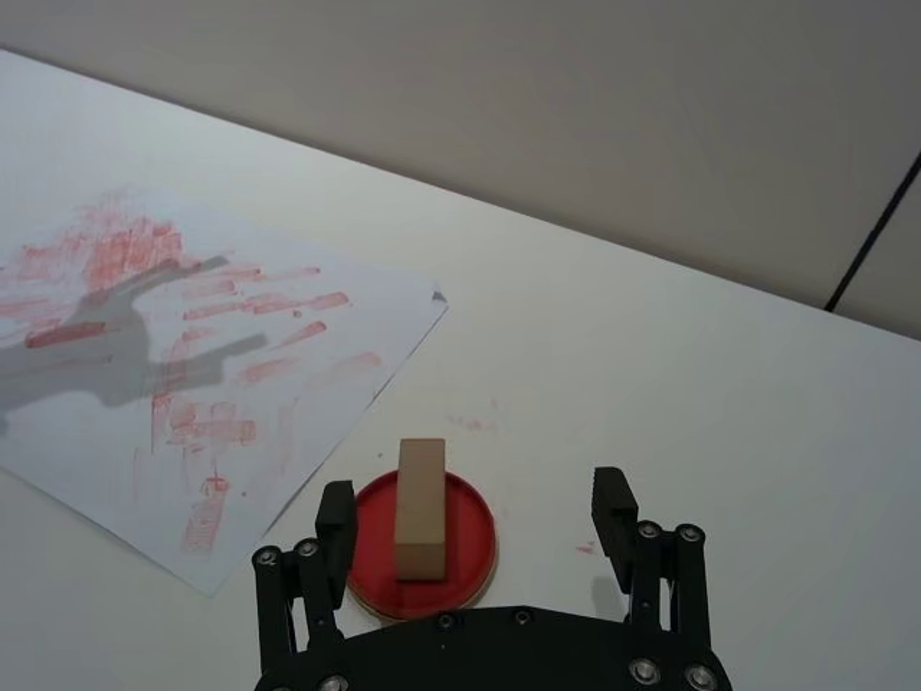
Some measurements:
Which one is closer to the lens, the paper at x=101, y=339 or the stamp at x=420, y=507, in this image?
The stamp.
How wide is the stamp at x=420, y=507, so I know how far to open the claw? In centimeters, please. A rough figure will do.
Approx. 2 cm.
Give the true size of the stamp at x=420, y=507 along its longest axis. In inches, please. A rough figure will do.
Approx. 2 in.
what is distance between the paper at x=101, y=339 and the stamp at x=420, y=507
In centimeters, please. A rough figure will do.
Approx. 23 cm.
